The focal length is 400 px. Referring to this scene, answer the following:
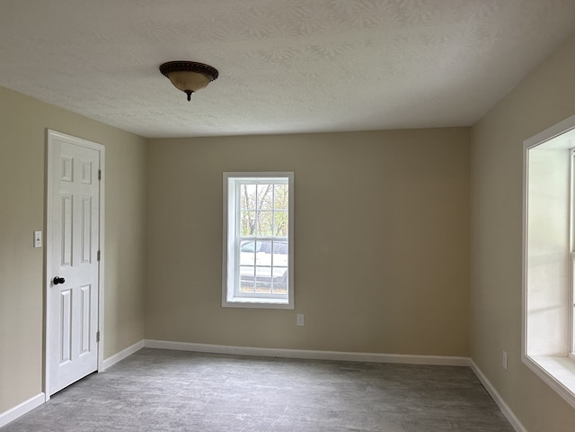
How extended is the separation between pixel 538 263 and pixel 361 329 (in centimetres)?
199

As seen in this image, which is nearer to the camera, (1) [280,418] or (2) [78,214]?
(1) [280,418]

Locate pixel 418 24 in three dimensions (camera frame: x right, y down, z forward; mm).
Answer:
(606, -885, 1865)

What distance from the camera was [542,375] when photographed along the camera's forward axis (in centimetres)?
231

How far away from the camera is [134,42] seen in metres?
2.05

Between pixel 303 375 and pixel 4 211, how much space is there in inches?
108

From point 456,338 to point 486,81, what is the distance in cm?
252

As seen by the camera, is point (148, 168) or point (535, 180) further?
point (148, 168)

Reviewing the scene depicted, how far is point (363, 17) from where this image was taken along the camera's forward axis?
179 cm

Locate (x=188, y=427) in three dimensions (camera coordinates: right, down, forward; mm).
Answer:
(-688, 1461, 2789)

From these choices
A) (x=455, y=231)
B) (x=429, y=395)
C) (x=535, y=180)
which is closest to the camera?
(x=535, y=180)

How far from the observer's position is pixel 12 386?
9.35 ft

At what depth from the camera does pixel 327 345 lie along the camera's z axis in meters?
4.19

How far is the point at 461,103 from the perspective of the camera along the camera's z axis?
10.3 feet

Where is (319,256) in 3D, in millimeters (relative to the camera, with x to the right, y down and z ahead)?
(334, 428, 4211)

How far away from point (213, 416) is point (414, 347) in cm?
213

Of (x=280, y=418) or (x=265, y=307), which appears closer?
(x=280, y=418)

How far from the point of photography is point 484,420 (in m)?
2.86

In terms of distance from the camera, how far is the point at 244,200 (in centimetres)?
454

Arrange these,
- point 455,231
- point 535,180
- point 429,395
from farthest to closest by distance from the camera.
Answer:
1. point 455,231
2. point 429,395
3. point 535,180

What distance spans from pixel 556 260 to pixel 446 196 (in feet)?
5.02

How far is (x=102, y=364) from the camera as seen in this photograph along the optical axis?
3.84 meters

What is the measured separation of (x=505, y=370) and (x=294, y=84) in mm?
2558
